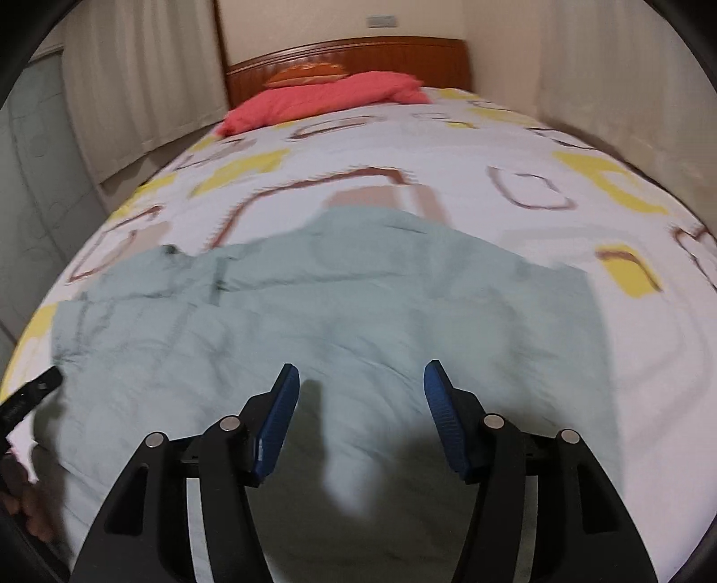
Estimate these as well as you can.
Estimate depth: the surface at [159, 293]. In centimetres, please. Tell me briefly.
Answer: Measured from the camera, the surface at [159, 293] is 19.2 centimetres away.
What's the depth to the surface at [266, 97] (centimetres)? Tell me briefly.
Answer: The surface at [266, 97] is at a depth of 86.5 centimetres.
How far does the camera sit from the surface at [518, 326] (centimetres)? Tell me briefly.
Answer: In camera coordinates, the surface at [518, 326] has a depth of 14.4 centimetres.
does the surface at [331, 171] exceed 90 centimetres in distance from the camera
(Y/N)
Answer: N
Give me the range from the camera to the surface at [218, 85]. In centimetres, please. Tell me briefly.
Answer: The surface at [218, 85] has a depth from the camera of 99.0 centimetres.
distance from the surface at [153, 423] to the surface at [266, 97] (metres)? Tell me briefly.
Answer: The surface at [153, 423] and the surface at [266, 97] are 1.220 metres apart.
